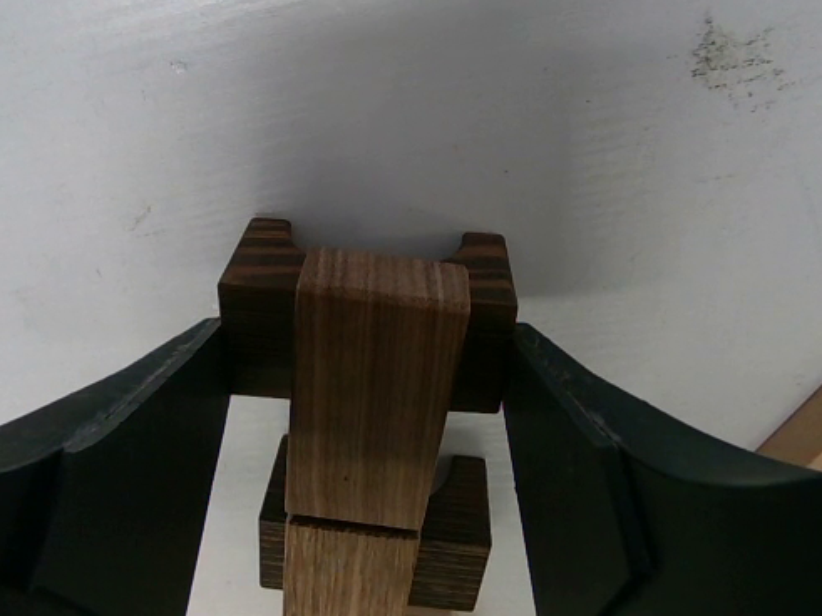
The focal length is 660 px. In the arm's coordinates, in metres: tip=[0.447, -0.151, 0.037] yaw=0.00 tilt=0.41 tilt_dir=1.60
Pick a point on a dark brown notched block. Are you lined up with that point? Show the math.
Dark brown notched block: at (258, 283)
Where the gripper would land: (368, 335)
Error right in the picture ≈ -0.021 m
Error up in the picture ≈ 0.020 m
Picture right, in the arm's axes = (cos(yaw), sin(yaw)) = (cos(0.00), sin(0.00)) = (1.000, 0.000)
Picture up, in the arm's axes = (-sin(yaw), cos(yaw)) = (0.000, 1.000)
Move = error right · picture right + error up · picture up = -0.021 · (1.000, 0.000) + 0.020 · (0.000, 1.000) = (-0.021, 0.020) m
Target = tip + move = (0.447, -0.151) + (-0.021, 0.020) = (0.426, -0.131) m
Distance to move = √((-0.021)² + 0.020²) = 0.029 m
Lined up (within 0.02 m)? 0.029 ≥ 0.02, so no
